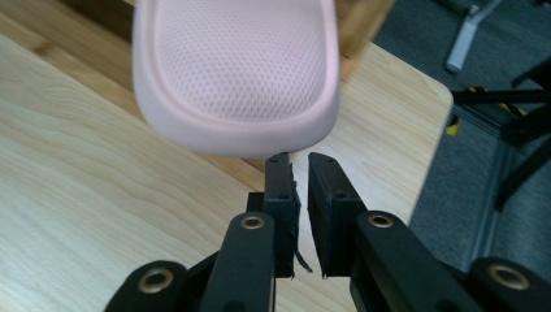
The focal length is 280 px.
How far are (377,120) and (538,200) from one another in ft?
4.602

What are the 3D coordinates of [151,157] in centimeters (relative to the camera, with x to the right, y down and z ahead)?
(-13.6, 0.2, 31.0)

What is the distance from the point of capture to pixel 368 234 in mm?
64

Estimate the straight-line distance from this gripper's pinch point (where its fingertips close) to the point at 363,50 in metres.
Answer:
0.086

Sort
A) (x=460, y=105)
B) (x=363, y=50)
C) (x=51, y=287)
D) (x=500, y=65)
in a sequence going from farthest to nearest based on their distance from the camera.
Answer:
(x=500, y=65) → (x=460, y=105) → (x=51, y=287) → (x=363, y=50)

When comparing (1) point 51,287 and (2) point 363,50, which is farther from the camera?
(1) point 51,287

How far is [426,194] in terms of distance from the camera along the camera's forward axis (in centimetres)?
118.5

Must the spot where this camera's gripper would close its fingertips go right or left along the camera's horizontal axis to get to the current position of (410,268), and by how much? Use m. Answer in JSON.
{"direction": "right", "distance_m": 0.017}

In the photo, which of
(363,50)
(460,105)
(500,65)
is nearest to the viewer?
(363,50)

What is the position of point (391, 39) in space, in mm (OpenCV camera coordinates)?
(618, -615, 1487)

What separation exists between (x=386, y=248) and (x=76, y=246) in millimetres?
305

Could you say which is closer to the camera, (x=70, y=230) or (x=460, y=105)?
(x=70, y=230)

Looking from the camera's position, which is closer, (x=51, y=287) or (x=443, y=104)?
(x=51, y=287)

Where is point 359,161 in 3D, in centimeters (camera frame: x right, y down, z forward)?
(10.6, 0.8, 35.5)

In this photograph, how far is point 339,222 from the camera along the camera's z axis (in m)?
0.074

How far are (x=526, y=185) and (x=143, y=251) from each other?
1.642 meters

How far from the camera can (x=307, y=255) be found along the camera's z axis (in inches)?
11.93

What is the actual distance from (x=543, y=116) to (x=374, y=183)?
1.356 metres

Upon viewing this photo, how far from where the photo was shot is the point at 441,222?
3.772 ft

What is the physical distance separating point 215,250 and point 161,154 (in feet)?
0.396

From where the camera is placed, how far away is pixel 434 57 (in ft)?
4.887

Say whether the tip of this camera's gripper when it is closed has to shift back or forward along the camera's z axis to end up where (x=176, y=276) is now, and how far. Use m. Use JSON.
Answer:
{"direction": "back", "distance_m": 0.057}

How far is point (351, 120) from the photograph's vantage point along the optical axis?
0.376 metres

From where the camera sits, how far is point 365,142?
0.368 meters

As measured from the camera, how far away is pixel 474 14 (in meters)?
1.592

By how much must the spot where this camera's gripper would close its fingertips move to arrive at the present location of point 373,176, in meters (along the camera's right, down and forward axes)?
(0.114, 0.019, 0.240)

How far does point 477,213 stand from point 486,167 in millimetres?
245
